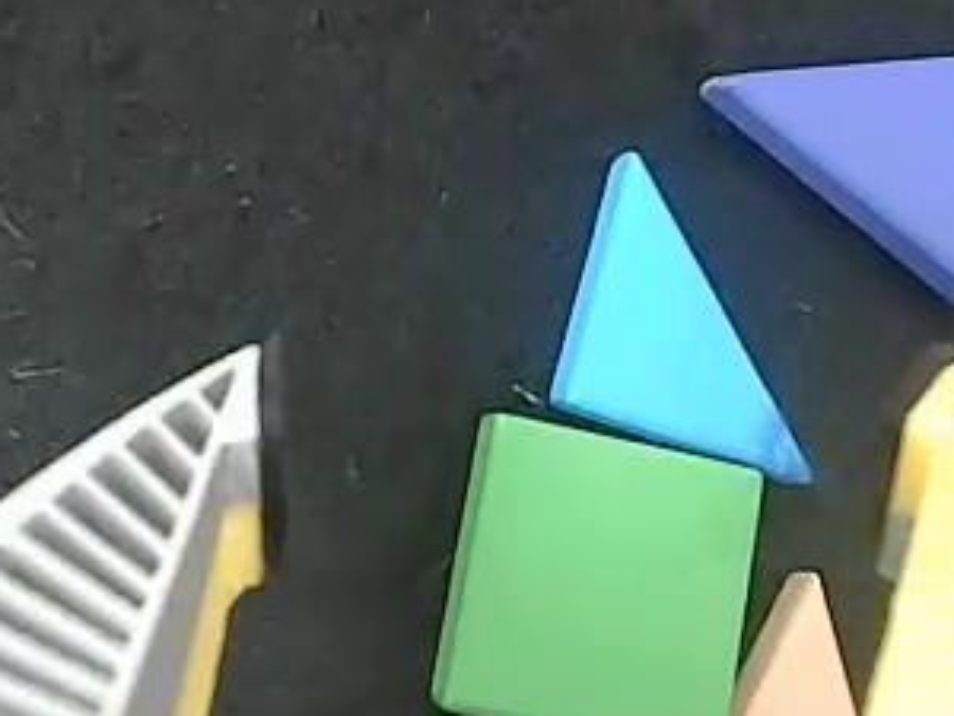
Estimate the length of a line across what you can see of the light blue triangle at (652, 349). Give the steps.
True span: about 2.6 cm
Edge pixels: (548, 406), (728, 309)
Apparent span = sqrt((728 - 548)^2 + (406 - 309)^2) = 204 px
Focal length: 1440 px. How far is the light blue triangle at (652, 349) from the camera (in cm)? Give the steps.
Depth = focal length * true span / apparent span = 1440 * 2.6 / 204 = 18.4 cm
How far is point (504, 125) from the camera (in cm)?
19.2
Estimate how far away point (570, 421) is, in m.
0.18
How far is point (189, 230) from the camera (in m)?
0.18
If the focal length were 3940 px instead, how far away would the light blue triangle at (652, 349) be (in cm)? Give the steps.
Depth = focal length * true span / apparent span = 3940 * 2.6 / 204 = 50.2 cm
